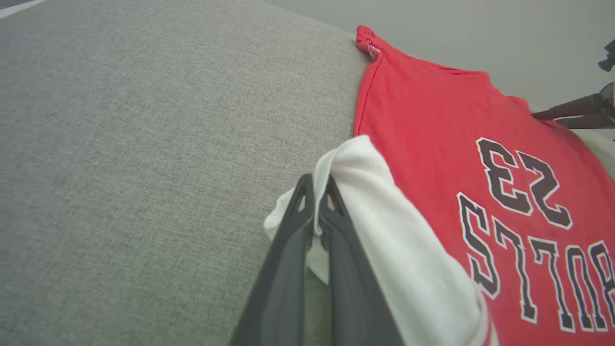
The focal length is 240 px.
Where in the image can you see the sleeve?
(384, 216)

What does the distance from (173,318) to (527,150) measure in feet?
1.10

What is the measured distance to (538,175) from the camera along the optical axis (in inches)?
8.67

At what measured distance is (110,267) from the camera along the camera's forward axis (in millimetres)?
109

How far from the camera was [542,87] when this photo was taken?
1.800ft

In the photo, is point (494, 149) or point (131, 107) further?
point (494, 149)

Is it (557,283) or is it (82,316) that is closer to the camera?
(82,316)

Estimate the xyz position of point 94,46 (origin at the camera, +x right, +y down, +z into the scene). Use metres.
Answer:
(-0.177, -0.099, 0.188)

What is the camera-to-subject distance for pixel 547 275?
159 millimetres

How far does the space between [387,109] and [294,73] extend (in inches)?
3.61

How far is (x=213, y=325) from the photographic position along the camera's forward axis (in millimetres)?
108

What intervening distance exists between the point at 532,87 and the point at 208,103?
0.74 metres

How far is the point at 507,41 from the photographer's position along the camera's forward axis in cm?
49.6

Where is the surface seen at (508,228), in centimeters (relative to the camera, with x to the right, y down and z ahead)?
(15.2, 4.9, 17.3)

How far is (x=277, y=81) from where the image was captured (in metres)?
0.21

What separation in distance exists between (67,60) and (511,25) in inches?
28.32

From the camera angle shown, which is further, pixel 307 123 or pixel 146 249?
pixel 307 123

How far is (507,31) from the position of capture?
484mm
